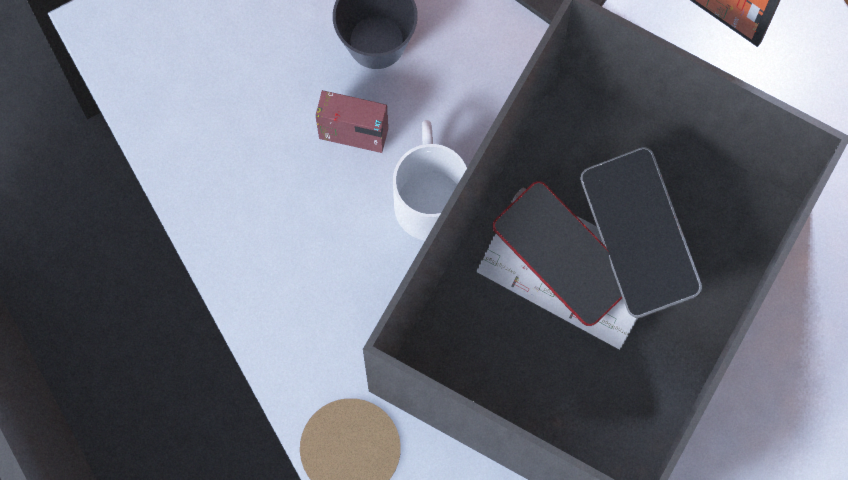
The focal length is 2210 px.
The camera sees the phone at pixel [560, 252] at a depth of 2.2 meters.
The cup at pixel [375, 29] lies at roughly 2.3 meters from the camera.
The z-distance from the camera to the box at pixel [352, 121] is 2.2 meters.
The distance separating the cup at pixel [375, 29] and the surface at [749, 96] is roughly 0.4 meters.
